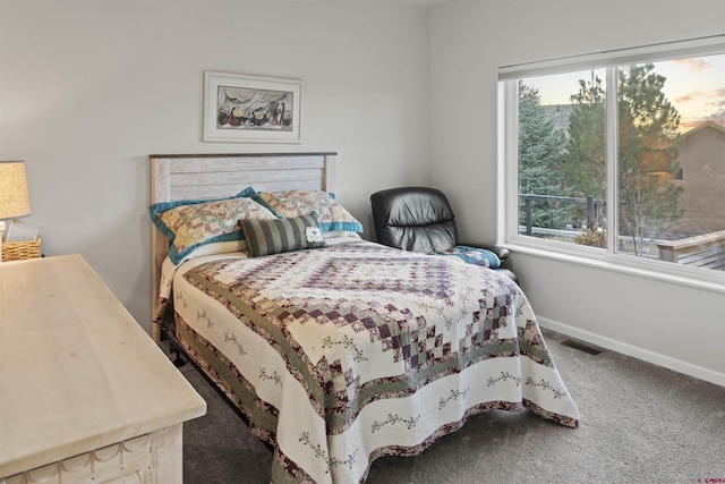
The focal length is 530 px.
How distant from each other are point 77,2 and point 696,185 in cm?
381

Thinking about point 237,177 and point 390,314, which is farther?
point 237,177

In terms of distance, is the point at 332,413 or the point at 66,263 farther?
the point at 66,263

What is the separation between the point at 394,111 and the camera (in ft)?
15.2

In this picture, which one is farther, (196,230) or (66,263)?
(196,230)

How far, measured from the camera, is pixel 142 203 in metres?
3.45

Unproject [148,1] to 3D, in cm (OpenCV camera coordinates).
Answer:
(-134, -151, 332)

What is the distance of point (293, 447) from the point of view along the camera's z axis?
1.85 m

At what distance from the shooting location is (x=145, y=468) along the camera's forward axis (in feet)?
3.30

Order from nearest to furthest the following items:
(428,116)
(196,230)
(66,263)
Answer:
(66,263) → (196,230) → (428,116)

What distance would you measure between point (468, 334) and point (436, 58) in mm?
3126

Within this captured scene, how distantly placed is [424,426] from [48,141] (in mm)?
2645

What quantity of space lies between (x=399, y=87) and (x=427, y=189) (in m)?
0.94

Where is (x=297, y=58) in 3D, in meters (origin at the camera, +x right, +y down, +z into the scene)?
(-0.49, -1.38, 3.99)

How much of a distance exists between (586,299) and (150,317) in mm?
2997

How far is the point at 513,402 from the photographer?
2.51 metres

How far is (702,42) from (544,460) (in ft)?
7.94

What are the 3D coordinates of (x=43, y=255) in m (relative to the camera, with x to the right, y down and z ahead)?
(-1.85, 0.08, 3.08)

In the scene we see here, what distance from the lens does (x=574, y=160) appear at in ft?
12.7

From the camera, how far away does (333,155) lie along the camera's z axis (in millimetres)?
4262

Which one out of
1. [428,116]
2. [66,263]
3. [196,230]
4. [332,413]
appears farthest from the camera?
[428,116]

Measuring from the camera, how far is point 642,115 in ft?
11.1

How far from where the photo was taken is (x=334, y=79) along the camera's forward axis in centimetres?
423
